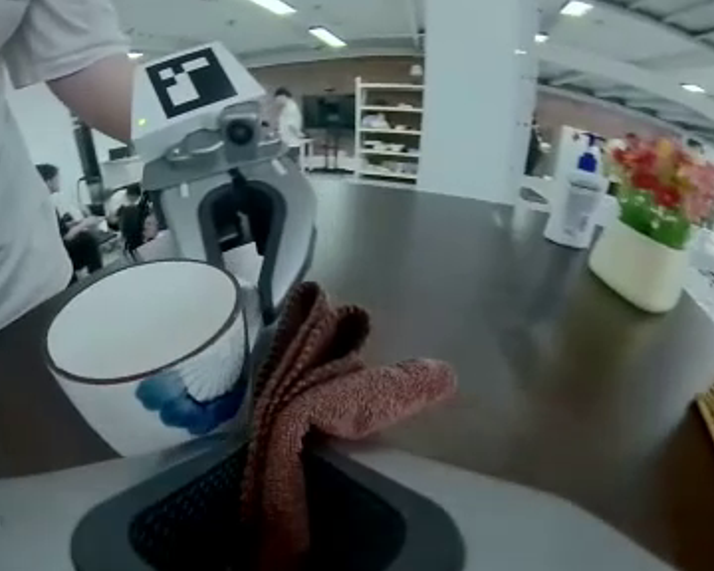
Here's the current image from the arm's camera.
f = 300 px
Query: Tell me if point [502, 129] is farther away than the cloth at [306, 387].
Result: yep
